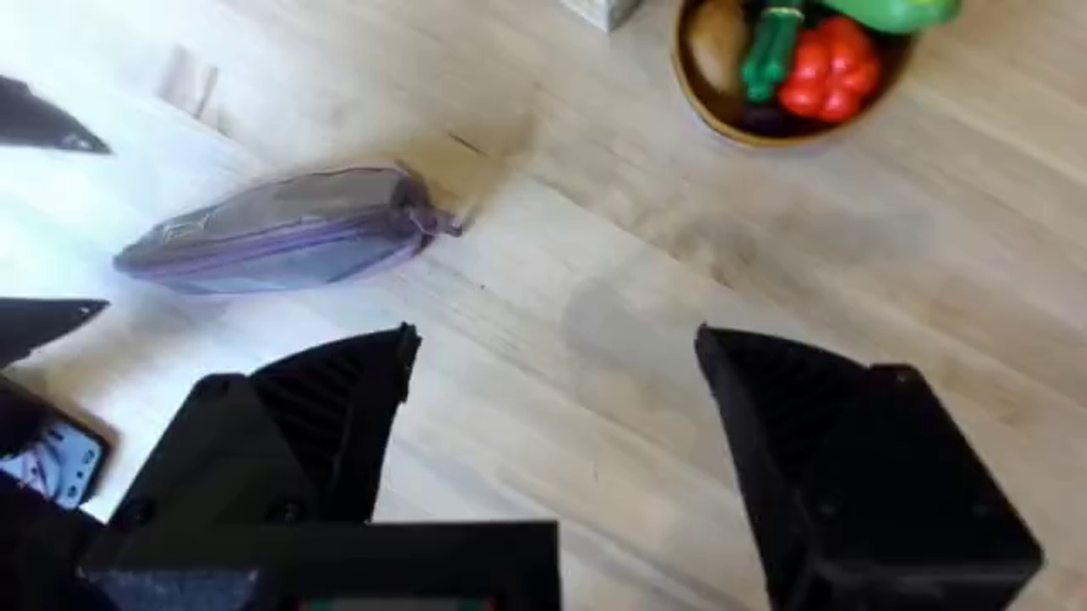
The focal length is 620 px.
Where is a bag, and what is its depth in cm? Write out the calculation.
Location: (281, 229)
Edge pixels: (126, 273), (431, 202)
Apparent size = √((431 − 126)² + (273 − 202)²) = 313 px
True size ≈ 22.3 cm
Distance = focal length × true size / apparent size = 620 × 22.3 / 313 = 44.2 cm
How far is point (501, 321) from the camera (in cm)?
49.8
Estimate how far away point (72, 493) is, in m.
0.552
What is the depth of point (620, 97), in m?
0.470
